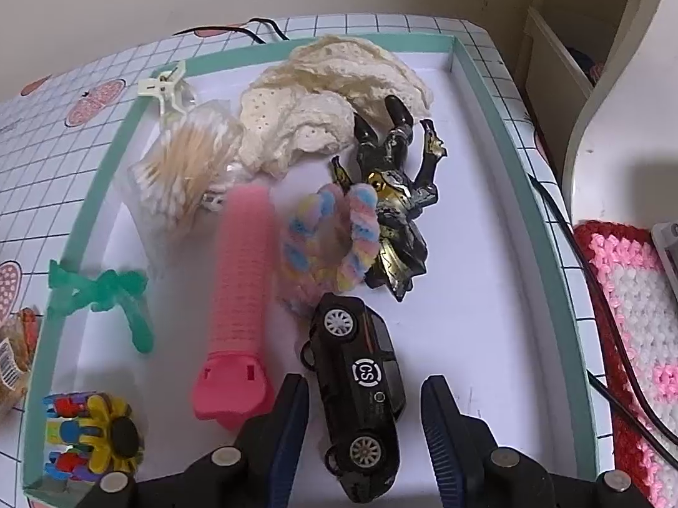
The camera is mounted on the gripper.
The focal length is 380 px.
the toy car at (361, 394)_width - 2.8cm.
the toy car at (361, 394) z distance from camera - 11.7cm.
